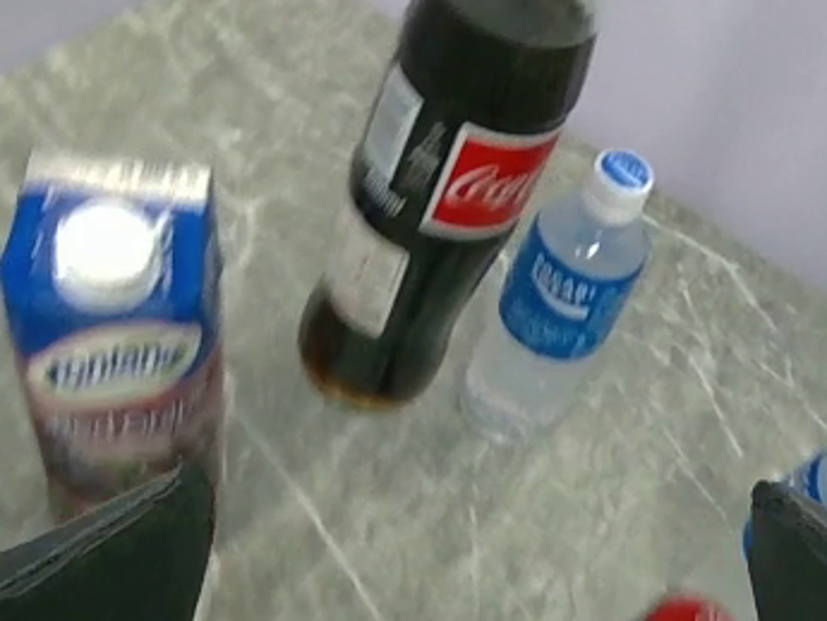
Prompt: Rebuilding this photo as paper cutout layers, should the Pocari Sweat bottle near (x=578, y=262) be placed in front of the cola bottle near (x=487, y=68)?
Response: no

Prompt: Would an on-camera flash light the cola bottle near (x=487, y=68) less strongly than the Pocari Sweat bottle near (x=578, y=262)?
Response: no

